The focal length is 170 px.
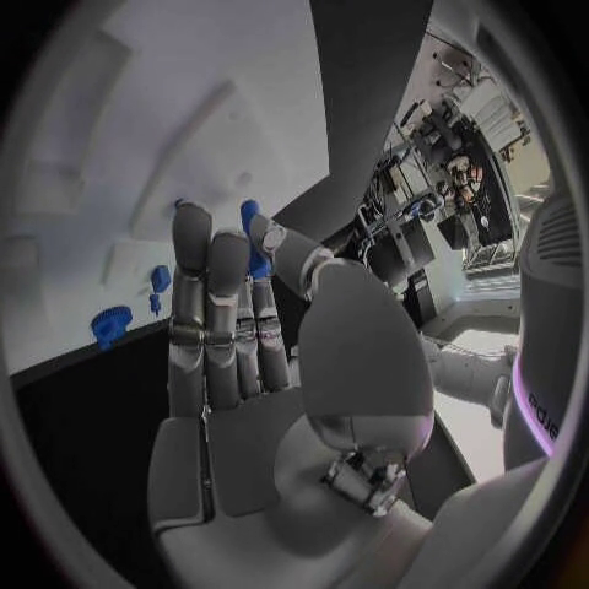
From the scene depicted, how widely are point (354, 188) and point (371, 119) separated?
0.554ft

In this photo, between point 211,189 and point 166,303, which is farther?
point 166,303

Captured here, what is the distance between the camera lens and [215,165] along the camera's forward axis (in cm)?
9.2

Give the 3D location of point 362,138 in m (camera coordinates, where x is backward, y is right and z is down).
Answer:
(-0.153, 0.087, -0.150)

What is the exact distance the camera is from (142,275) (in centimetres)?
13.4

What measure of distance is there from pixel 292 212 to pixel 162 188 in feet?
0.66

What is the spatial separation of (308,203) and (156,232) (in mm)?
216

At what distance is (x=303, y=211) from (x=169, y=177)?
22.7 centimetres

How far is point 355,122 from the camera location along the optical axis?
12.4cm

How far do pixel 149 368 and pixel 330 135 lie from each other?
2.868ft

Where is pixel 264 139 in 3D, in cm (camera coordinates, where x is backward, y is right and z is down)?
(-9.7, -1.8, -8.8)

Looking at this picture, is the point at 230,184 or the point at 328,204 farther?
the point at 328,204

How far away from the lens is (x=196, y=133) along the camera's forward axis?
0.07m

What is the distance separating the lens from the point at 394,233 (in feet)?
3.47

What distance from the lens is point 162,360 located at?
0.63 meters

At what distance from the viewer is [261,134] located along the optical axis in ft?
0.30

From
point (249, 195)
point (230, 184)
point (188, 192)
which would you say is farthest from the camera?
point (249, 195)

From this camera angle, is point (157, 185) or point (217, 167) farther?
point (217, 167)

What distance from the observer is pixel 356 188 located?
0.962ft

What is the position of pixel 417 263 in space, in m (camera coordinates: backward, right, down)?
(-1.030, 0.978, -0.187)

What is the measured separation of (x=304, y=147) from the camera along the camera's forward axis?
12.7cm

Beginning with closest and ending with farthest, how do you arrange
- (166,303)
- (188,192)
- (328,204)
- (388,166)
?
(188,192)
(166,303)
(328,204)
(388,166)
